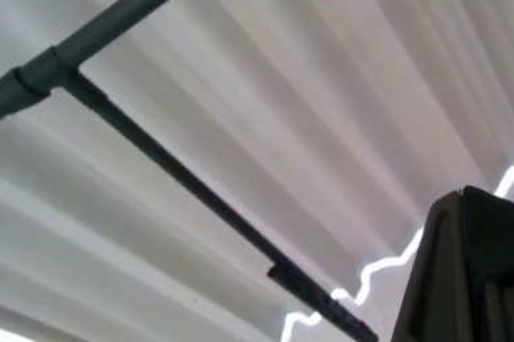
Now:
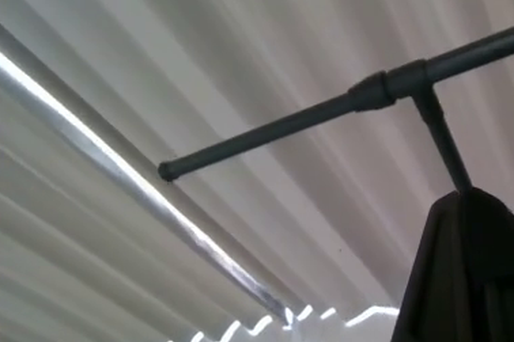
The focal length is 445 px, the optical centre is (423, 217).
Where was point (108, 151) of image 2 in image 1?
out of view
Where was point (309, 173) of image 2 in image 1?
[126, 239]
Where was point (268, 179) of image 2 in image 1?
[83, 259]
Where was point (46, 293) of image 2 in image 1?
out of view
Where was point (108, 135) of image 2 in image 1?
out of view
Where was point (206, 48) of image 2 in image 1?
out of view
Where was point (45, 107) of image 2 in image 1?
out of view
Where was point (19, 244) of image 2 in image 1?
out of view
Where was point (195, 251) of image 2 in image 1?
out of view
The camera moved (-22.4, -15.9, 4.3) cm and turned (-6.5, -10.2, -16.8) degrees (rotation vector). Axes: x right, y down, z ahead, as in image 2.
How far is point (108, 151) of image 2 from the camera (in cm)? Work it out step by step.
Match in image 1: out of view, so can't triangulate
Depth ≈ 124.1 cm
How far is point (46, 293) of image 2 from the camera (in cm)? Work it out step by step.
Match in image 1: out of view, so can't triangulate
Depth ≈ 167.8 cm
